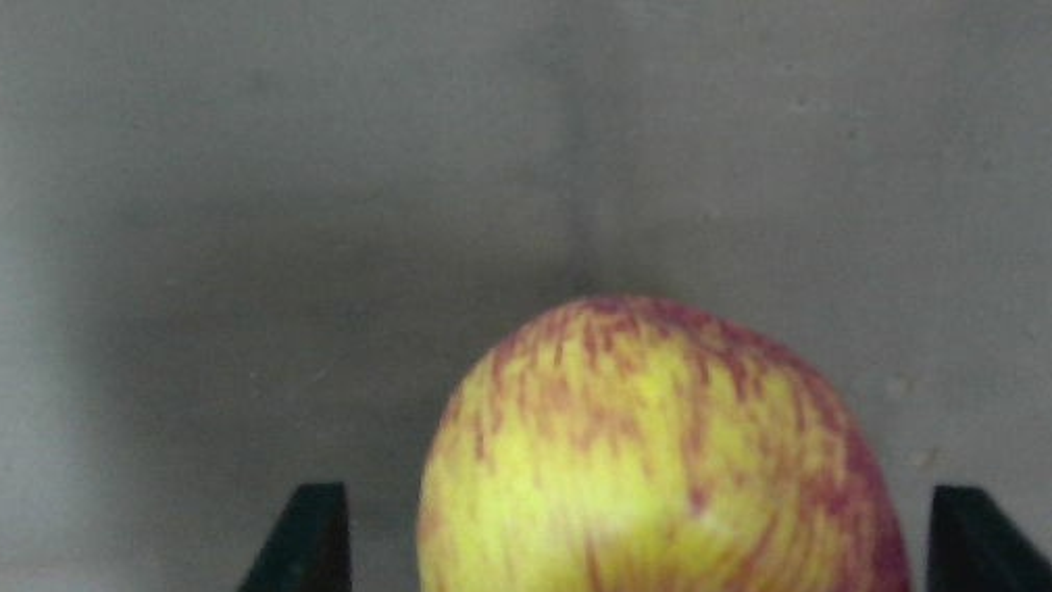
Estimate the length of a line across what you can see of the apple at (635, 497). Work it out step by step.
True size ≈ 5.8 cm
Edge pixels: (421, 497), (888, 497)
Size in pixels = 888 - 421 = 467 px
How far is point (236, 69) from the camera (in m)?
0.162
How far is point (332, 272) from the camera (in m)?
0.169
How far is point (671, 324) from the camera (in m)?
0.128
